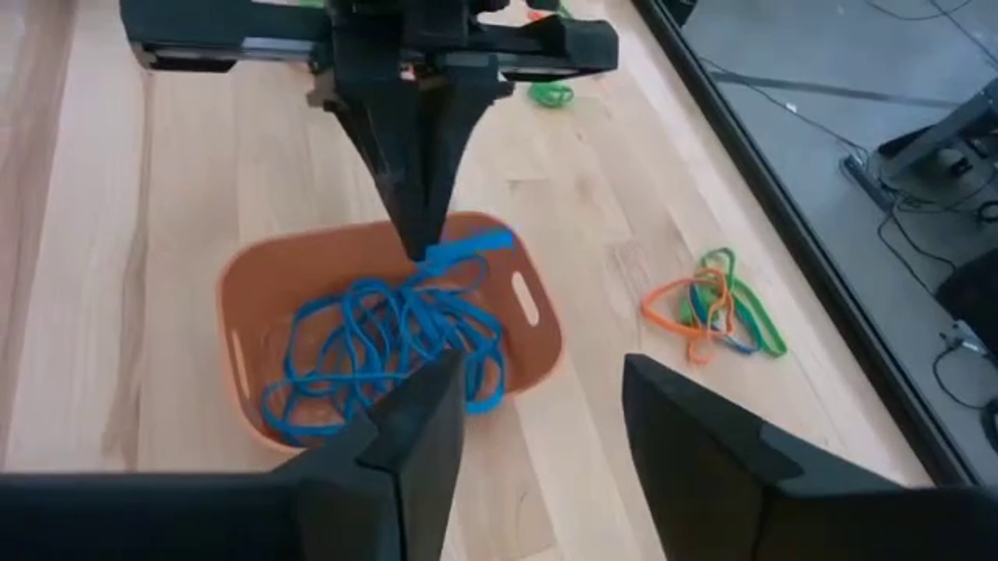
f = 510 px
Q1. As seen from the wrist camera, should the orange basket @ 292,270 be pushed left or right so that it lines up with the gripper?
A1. right

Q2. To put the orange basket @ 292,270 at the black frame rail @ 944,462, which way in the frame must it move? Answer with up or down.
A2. down

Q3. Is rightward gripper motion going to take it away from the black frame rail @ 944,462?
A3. no

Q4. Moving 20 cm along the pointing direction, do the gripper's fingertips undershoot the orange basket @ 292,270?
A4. no

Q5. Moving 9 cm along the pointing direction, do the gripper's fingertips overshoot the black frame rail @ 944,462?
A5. no

